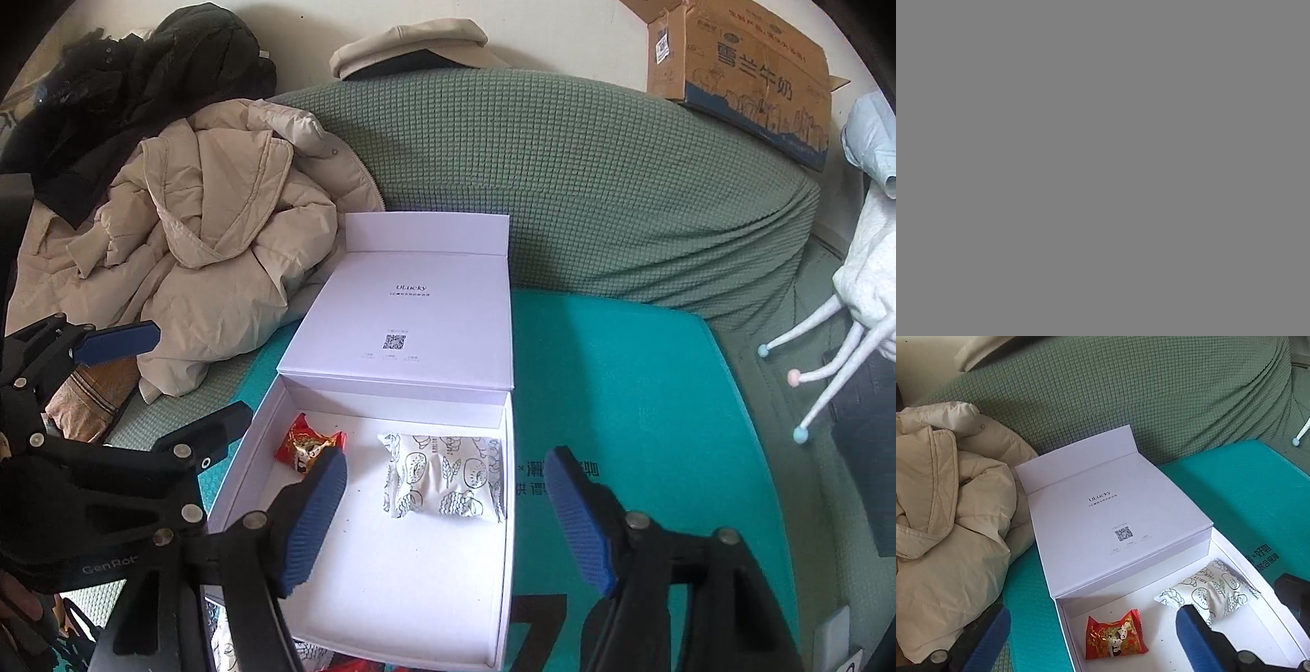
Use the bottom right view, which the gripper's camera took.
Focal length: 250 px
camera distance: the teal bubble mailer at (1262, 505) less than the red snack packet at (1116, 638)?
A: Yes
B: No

B

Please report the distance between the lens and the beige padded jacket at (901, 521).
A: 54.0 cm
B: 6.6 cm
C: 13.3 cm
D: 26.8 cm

D

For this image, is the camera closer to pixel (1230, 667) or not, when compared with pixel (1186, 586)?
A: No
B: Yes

B

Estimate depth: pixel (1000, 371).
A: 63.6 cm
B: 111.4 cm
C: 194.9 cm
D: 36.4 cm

D

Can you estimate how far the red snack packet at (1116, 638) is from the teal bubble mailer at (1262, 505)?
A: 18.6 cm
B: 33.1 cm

B

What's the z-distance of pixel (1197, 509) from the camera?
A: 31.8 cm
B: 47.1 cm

A

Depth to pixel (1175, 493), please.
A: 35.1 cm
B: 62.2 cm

A

